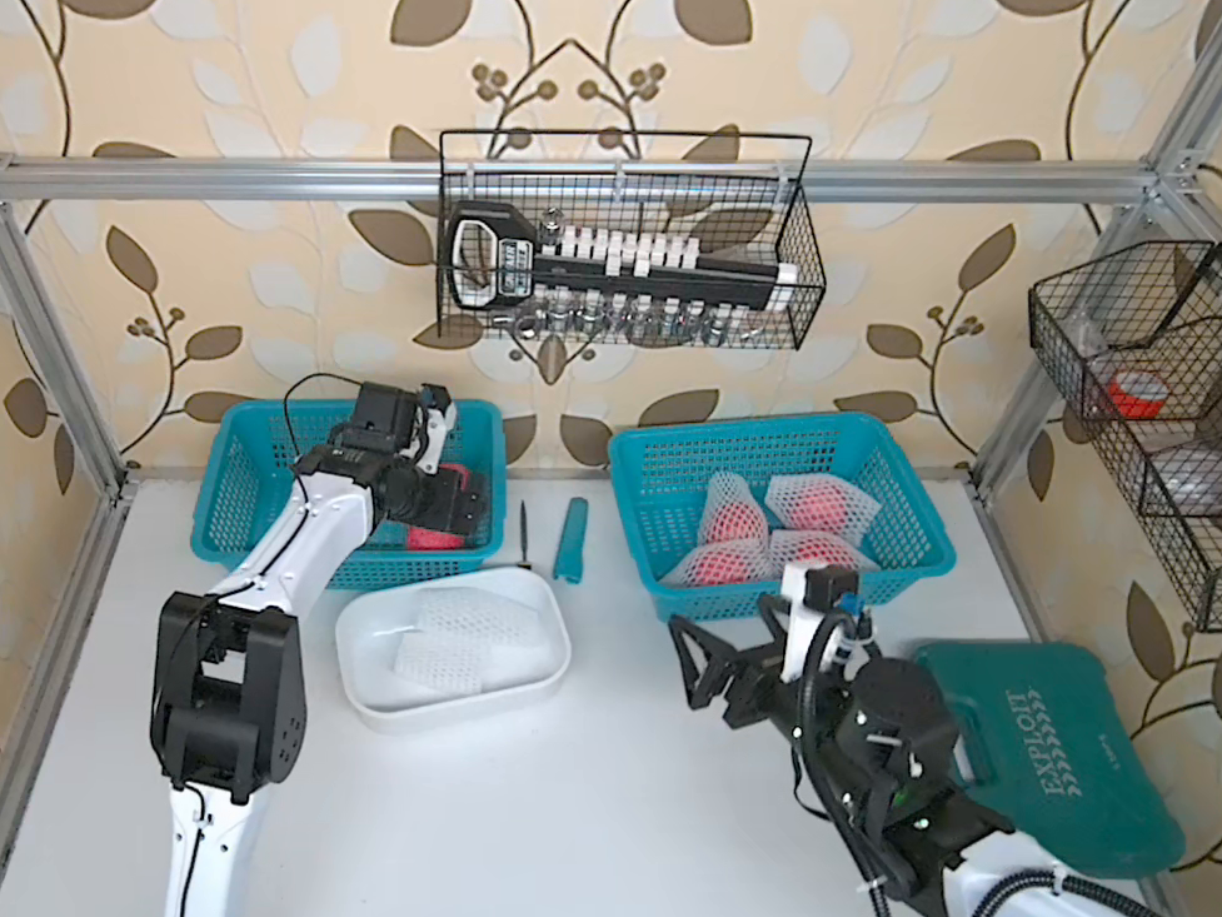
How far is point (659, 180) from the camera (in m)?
0.92
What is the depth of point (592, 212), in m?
0.95
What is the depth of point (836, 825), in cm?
61.4
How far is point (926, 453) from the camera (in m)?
1.23
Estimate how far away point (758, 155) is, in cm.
92.9
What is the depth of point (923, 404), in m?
1.18
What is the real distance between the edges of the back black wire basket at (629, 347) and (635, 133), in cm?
22.0
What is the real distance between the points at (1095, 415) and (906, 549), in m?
0.27
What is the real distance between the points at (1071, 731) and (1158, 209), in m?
0.53
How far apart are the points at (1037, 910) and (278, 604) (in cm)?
50.8
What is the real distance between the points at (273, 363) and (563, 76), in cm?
47.4
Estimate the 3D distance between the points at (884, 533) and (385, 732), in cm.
64.1
